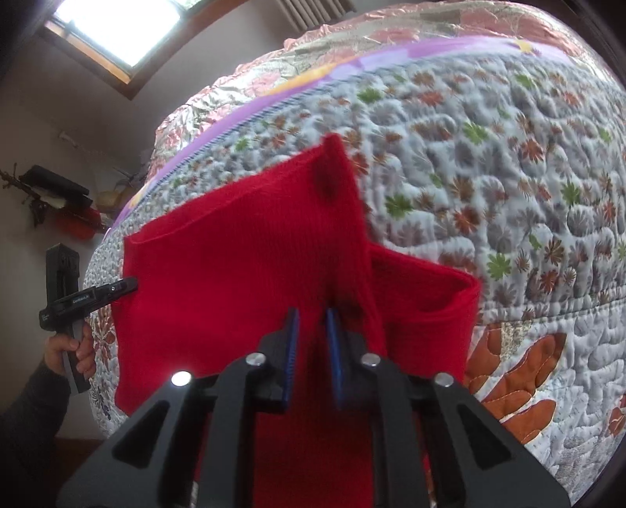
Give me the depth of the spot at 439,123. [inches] approx. 4 in
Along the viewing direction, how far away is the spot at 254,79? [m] approx. 0.80 m
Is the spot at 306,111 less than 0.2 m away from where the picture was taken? yep
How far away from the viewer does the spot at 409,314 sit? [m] approx. 0.10 m
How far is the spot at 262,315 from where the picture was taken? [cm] approx. 13 cm
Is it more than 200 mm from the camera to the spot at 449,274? nope
